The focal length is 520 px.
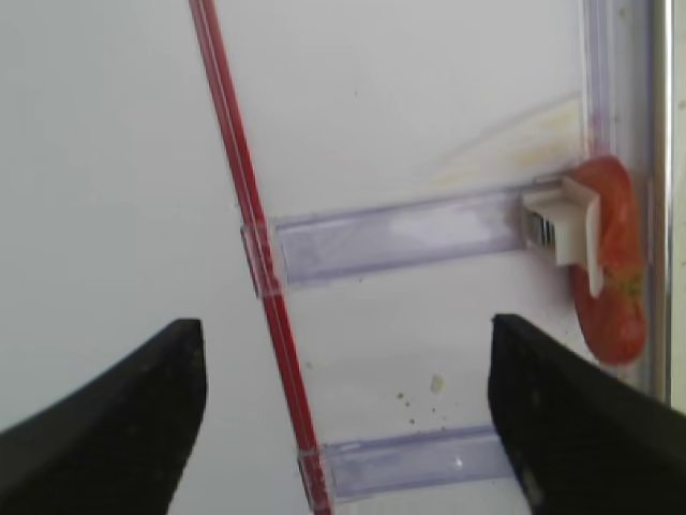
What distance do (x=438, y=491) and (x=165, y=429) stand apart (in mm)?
254

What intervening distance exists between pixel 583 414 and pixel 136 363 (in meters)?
0.07

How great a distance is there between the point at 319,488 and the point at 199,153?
20.3cm

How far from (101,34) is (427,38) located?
0.14 metres

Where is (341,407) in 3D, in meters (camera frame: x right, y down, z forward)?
(-0.002, 0.097, 0.291)

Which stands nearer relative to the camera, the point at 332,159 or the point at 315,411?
the point at 332,159

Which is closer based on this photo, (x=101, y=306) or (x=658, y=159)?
(x=658, y=159)

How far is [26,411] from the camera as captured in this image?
0.30m

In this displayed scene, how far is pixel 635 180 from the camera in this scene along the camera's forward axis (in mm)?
245

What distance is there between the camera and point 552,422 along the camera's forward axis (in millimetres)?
90

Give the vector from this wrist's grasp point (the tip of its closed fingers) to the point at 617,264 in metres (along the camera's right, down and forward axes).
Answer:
(0.104, -0.016, 0.082)

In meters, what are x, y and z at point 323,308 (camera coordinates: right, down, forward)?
(-0.011, 0.040, 0.273)

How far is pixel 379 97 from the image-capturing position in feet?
0.78

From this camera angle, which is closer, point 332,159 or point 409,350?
point 332,159

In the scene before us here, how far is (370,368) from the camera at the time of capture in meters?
0.28

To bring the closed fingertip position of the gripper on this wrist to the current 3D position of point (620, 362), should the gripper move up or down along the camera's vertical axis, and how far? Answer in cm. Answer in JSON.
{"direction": "down", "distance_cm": 2.6}

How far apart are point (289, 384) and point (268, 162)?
122 millimetres

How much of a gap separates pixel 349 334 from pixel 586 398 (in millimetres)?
201

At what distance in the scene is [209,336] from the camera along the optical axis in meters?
0.28

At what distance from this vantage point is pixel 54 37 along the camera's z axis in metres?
0.23

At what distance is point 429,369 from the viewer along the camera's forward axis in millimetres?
282

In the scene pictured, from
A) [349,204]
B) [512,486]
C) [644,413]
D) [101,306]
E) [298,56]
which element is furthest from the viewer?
[512,486]

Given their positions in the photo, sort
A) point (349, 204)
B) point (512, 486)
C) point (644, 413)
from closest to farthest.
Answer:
point (644, 413) → point (349, 204) → point (512, 486)

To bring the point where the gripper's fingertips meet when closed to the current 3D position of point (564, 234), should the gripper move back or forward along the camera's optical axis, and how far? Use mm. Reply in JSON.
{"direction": "forward", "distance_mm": 89}

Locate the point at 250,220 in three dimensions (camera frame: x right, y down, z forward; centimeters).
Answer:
(-4.6, -0.6, 25.9)

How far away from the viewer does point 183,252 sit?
26.5cm

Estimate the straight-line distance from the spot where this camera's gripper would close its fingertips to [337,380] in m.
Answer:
0.17
